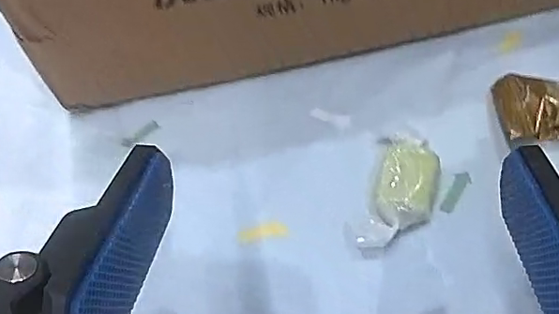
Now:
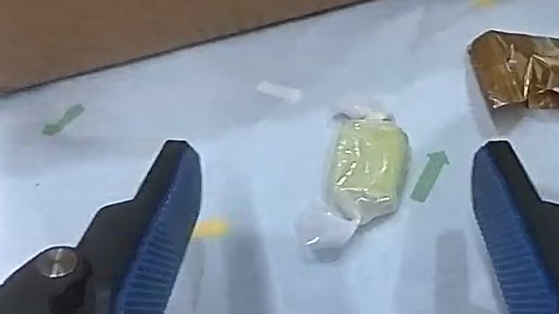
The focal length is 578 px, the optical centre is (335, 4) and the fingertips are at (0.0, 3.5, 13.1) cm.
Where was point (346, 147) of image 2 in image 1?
[389, 165]
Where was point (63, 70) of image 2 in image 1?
[142, 92]
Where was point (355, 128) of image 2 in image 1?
[397, 151]
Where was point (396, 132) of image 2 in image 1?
[430, 155]
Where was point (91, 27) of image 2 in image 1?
[174, 57]
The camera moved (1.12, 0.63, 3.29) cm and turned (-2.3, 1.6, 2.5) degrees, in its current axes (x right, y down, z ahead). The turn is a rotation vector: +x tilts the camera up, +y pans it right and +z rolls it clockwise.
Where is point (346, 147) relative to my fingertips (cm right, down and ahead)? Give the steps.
Match in image 1: (389, 165)
Lens distortion: small
With the camera's turn undone = (389, 165) rotated by (2.3, -1.6, -2.5) degrees = (379, 138)
Shift in x = 379 - 346 = 33 px
Pixels from centre = 379 - 335 = 44 px
Depth = (focal length * move right - pixels from centre * move ahead) / shift = (578 * 1.12 - 44 * 3.29) / 33 = (647.36 - 144.76) / 33 = 502.6 / 33 = 15.2 cm
Right of the camera = (x - centre x) * depth / focal length = (346 - 335) * 15.2 / 578 = 0.3 cm
Down from the camera = (y - centre y) * depth / focal length = (147 - 4) * 15.2 / 578 = 3.8 cm
Offset = (right, down, depth) - fingertips = (0.3, 3.8, 15.2) - (0.0, 3.5, 13.1) = (0.3, 0.3, 2.1) cm
Between the fingers? no
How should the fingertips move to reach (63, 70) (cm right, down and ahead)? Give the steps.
Match in image 1: (142, 92)
Lens distortion: too large to triangulate
Depth: about 17.0 cm
Right of the camera: about -8.7 cm
Down from the camera: about 2.1 cm
Offset = (right, down, depth) - fingertips = (-8.7, 2.1, 17.0) - (0.0, 3.5, 13.1) = (-8.7, -1.4, 3.9) cm
Between the fingers? no
